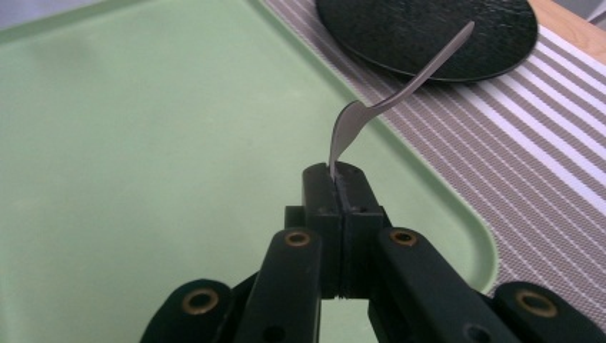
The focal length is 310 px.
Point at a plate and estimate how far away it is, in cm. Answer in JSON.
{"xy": [429, 27], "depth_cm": 29.8}
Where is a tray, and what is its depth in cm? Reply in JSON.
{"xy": [143, 143], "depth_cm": 22.5}
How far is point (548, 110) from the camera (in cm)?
25.7
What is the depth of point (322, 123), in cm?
23.8
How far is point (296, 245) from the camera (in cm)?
7.3
